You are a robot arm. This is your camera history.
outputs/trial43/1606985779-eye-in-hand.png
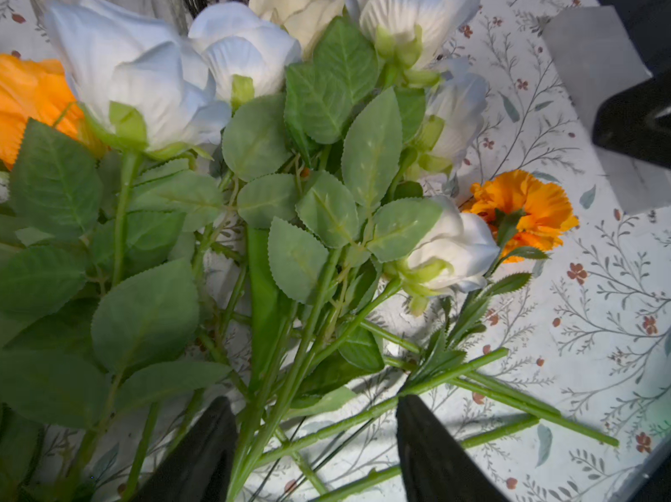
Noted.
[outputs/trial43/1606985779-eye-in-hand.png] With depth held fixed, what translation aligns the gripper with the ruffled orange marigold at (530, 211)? Right 0.158m, then up 0.019m
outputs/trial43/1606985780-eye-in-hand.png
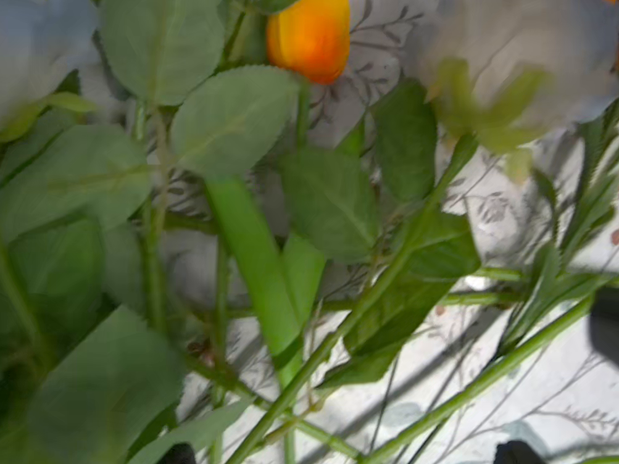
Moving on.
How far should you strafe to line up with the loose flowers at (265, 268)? Left 0.029m
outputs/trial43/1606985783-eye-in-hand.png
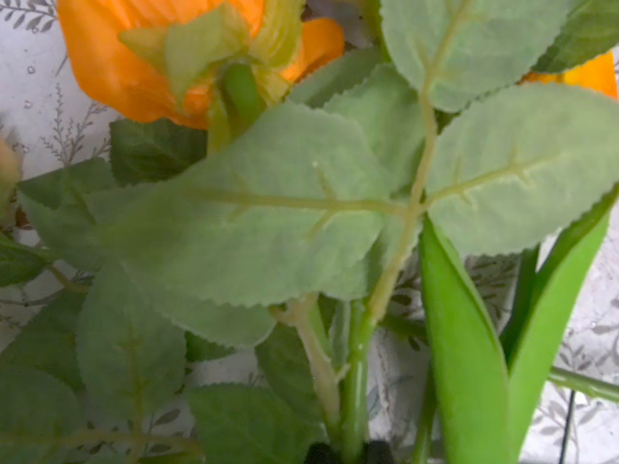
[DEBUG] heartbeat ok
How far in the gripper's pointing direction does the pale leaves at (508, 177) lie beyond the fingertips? Approximately 0.025m
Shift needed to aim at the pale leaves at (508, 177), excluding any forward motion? Right 0.037m, then up 0.056m
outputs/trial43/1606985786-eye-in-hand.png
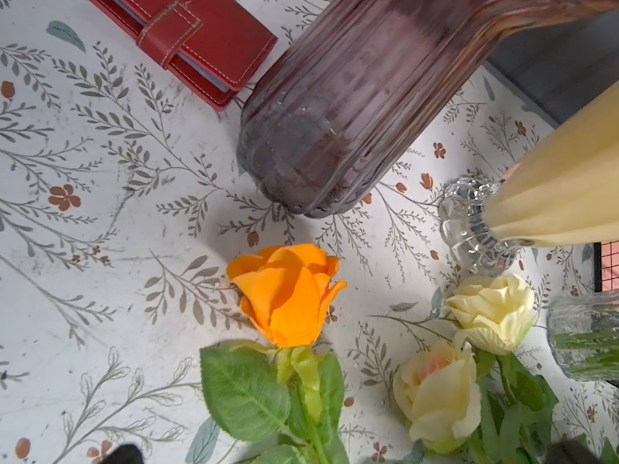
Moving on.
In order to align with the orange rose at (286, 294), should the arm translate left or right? Left
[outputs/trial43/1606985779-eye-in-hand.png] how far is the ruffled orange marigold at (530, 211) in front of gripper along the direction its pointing Approximately 0.132m
